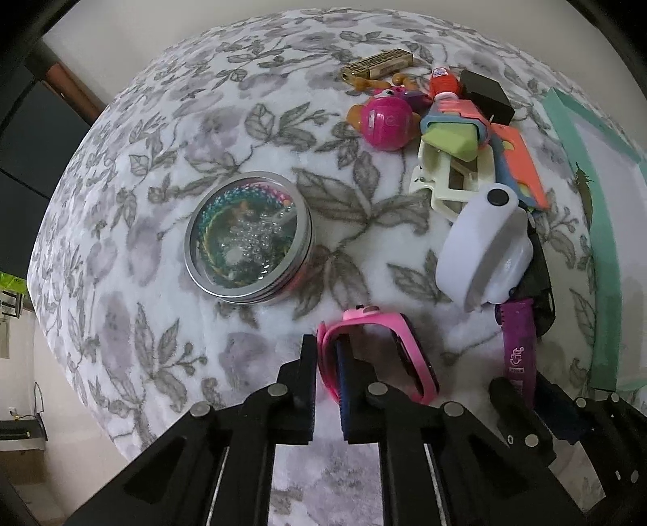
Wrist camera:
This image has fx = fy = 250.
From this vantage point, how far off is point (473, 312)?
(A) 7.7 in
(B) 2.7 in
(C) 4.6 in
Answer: (C) 4.6 in
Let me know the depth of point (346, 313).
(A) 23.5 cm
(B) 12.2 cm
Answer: (B) 12.2 cm
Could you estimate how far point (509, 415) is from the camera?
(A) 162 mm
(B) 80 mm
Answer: (B) 80 mm
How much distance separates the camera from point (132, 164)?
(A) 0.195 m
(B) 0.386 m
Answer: (A) 0.195 m
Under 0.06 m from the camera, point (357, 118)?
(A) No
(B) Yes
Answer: (A) No
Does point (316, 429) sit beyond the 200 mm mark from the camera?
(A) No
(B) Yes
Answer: (A) No
